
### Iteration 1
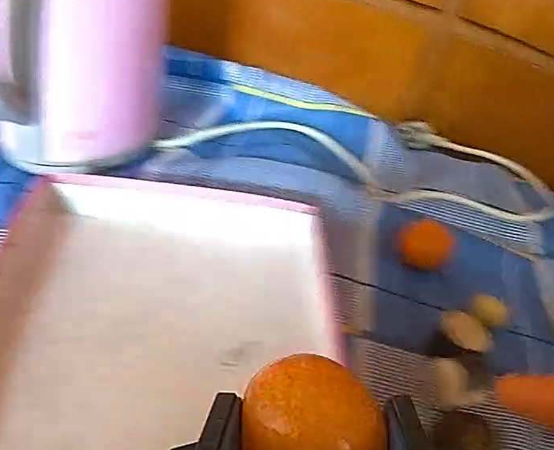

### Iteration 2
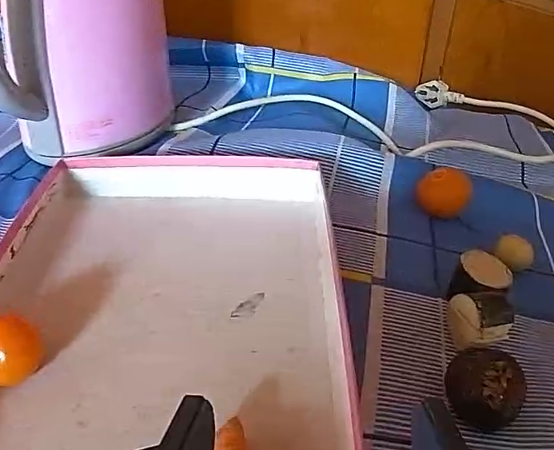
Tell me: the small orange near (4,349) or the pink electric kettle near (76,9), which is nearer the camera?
small orange
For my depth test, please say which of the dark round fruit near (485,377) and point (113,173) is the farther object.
point (113,173)
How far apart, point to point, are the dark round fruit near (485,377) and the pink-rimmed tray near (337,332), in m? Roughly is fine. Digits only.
0.07
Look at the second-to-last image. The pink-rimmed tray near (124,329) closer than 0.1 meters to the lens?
no
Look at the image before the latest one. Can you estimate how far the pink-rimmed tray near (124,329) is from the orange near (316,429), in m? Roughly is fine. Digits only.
0.18
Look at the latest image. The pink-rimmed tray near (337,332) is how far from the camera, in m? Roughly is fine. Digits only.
0.21
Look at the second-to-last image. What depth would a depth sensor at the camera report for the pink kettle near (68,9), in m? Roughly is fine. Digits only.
0.29
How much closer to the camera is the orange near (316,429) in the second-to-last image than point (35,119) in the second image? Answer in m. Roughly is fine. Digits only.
0.24
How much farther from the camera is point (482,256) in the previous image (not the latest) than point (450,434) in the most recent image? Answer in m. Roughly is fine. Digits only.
0.30
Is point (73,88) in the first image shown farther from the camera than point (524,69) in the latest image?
no
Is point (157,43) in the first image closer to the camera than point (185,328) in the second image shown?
no
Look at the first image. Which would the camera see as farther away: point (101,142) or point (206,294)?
point (101,142)
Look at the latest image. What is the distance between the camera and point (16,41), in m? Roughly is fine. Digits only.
0.31
